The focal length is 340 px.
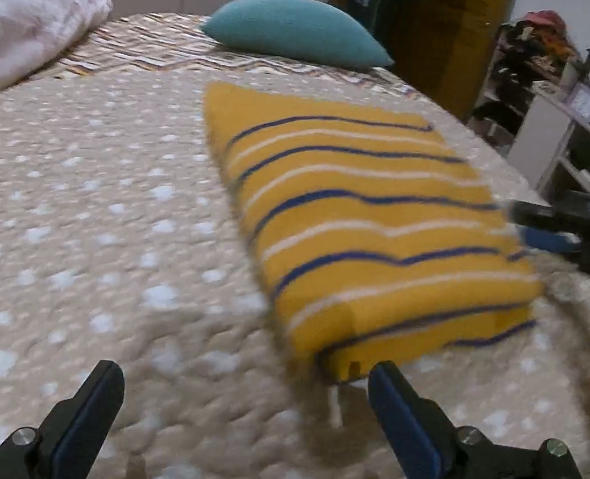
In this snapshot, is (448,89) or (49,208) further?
(448,89)

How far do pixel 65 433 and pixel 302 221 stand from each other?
0.136 metres

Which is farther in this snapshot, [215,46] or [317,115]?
[215,46]

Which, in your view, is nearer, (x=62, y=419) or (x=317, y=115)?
(x=62, y=419)

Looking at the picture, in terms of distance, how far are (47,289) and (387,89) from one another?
0.721 metres

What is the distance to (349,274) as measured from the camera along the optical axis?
0.144 m

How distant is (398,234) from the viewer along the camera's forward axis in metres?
0.173

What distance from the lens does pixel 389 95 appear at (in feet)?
2.052

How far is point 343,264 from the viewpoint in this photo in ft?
0.488

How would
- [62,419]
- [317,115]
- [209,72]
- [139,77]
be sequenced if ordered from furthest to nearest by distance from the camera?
[209,72] → [139,77] → [317,115] → [62,419]

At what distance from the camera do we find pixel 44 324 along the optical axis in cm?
14.1

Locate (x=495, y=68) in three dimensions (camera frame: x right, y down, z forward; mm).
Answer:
(1422, -1190, 1873)

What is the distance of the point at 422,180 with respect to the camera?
21.7 cm

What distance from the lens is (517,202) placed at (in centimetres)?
23.5

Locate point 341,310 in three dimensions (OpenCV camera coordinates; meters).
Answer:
(0.018, 0.027, 0.129)

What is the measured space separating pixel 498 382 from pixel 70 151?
1.263 ft

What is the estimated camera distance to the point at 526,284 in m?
0.184

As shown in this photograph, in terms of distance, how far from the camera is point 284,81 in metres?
0.526

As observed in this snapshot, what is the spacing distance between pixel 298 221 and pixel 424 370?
0.352ft

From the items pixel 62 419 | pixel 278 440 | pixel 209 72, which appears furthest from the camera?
pixel 209 72

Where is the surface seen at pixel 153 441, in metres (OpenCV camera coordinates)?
(-0.058, 0.086, 0.119)

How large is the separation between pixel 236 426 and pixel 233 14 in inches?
30.26

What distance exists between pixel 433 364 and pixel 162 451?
0.149 metres
